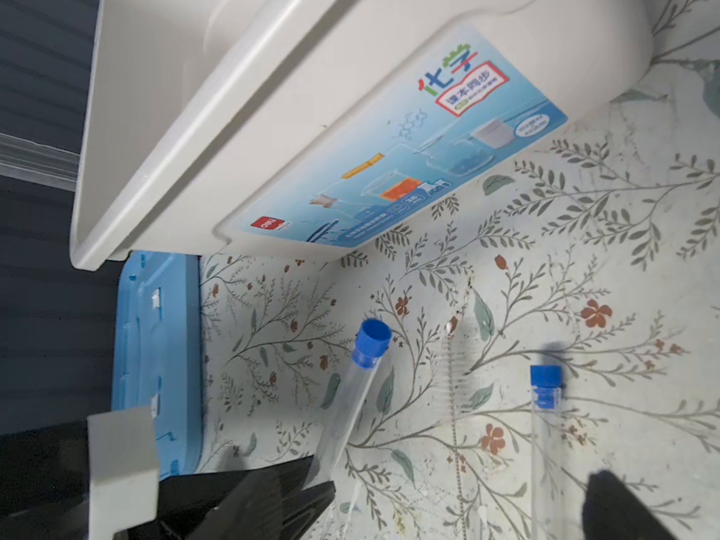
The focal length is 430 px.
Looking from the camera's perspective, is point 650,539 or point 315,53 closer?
point 650,539

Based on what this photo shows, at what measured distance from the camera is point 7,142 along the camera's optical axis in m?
0.76

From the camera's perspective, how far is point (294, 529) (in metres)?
0.24

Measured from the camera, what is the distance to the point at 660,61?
0.19 metres

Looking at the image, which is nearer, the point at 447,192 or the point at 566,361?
the point at 566,361

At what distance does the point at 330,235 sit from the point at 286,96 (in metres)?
0.14

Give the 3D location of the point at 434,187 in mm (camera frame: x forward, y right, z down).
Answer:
(257, 47, -48)

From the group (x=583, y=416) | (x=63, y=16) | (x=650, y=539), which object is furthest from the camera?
(x=63, y=16)

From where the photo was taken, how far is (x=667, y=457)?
17.3 cm

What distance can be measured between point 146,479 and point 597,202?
228 mm

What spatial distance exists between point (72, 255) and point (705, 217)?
331 millimetres

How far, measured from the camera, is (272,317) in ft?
1.45

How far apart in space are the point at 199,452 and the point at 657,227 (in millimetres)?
495

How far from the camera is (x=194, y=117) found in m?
0.16

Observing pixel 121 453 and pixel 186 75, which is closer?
pixel 121 453

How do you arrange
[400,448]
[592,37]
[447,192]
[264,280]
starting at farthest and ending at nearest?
[264,280], [400,448], [447,192], [592,37]

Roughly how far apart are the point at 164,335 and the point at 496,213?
1.683ft

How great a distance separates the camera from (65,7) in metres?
0.52

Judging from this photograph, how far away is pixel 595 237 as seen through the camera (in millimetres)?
208

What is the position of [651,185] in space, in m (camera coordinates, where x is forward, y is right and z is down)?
(0.189, 0.144, -0.039)

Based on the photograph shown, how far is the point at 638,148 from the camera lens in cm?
19.6

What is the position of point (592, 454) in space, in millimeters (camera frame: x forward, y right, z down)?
(197, 115, 85)

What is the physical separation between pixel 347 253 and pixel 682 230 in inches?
9.33
